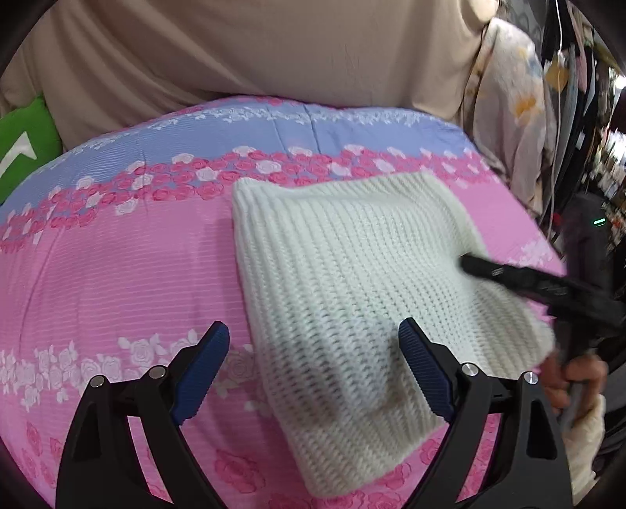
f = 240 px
From this vantage point, how far off is the point at (x=495, y=129)?
A. 86.5 centimetres
B. 47.9 centimetres
B. 47.9 centimetres

Check whether the distance from the camera to the point at (x=429, y=70) is below 28 centimetres.
A. No
B. Yes
A. No

Tell me how far into the scene the point at (x=195, y=134) sits, measured from the camera.
A. 35.5 centimetres
B. 24.2 centimetres
A. 35.5 centimetres

How far is the point at (x=187, y=130) from where the picture was taken?
A. 35.6 centimetres
B. 17.9 centimetres
C. 70.7 centimetres
D. 9.0 centimetres
A. 35.6 centimetres

